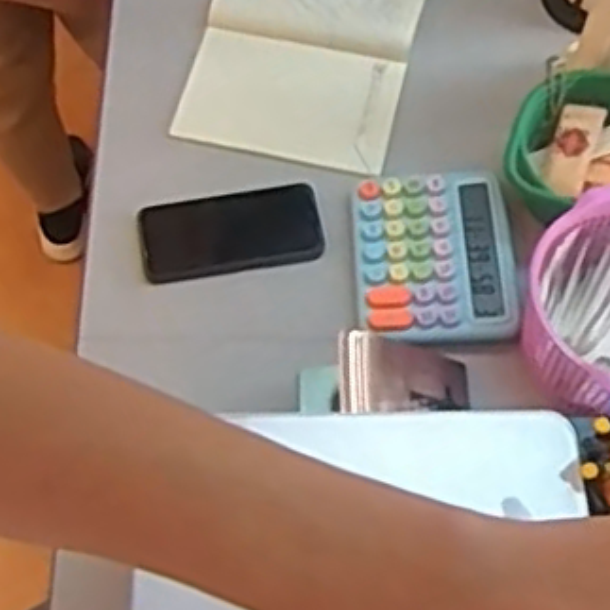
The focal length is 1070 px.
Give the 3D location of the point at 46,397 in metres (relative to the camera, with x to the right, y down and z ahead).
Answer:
(-0.084, 0.030, 0.346)

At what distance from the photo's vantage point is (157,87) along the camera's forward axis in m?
1.035

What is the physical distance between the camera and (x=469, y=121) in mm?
1033

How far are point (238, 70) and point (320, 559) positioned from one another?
2.588ft

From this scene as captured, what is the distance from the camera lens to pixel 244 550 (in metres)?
0.332

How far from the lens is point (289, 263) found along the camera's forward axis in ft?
3.121

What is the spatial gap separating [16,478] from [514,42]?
2.759 feet

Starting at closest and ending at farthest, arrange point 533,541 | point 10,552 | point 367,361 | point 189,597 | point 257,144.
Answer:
point 533,541 → point 189,597 → point 367,361 → point 257,144 → point 10,552

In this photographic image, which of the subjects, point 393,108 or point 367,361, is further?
point 393,108

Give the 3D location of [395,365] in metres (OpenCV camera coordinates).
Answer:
(0.074, 0.049, 0.895)

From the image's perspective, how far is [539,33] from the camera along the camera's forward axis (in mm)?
1069

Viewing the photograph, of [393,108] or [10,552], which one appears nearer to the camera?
[393,108]

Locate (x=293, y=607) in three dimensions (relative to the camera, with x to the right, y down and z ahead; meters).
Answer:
(-0.004, 0.091, 0.329)

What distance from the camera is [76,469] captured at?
1.121 feet

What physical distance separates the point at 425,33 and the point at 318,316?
13.35 inches

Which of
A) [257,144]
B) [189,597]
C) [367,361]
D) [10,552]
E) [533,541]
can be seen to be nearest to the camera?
[533,541]

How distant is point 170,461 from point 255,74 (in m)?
0.754

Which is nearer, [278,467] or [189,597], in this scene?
[278,467]

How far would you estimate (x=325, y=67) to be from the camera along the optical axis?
3.446ft

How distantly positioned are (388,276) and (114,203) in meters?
0.261

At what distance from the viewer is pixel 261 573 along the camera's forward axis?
0.331 meters

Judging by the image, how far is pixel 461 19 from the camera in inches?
42.36

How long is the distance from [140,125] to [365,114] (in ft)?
0.715
